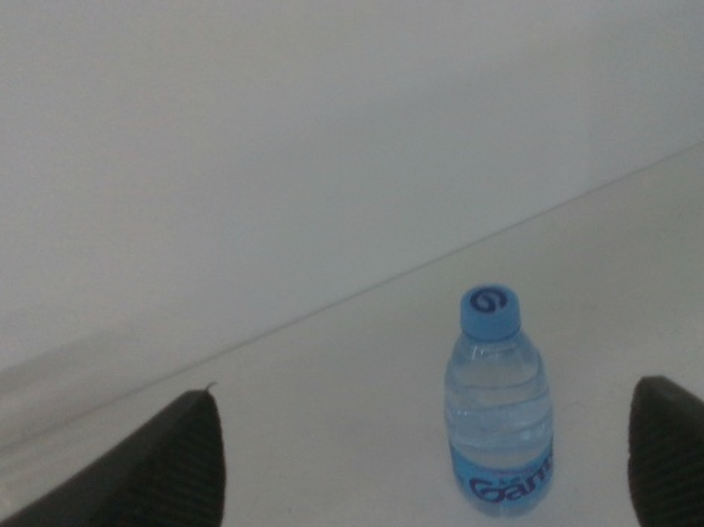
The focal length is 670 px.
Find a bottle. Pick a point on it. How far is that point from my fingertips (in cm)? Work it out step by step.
Where the fingertips would meet: at (433, 425), depth ≈ 11.9 cm
Bottle: at (501, 406), depth ≈ 36.1 cm
Ahead = object depth - fingertip depth = 36.1 - 11.9 = 24.2 cm
Right of the fingertips ≈ 4.4 cm
Down from the fingertips ≈ 4.8 cm
Distance = sqrt(ahead^2 + right^2 + down^2) = sqrt(24.2^2 + 4.4^2 + 4.8^2) = 25.1 cm
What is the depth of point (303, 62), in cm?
48.0
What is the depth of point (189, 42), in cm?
43.8
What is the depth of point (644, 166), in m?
0.713
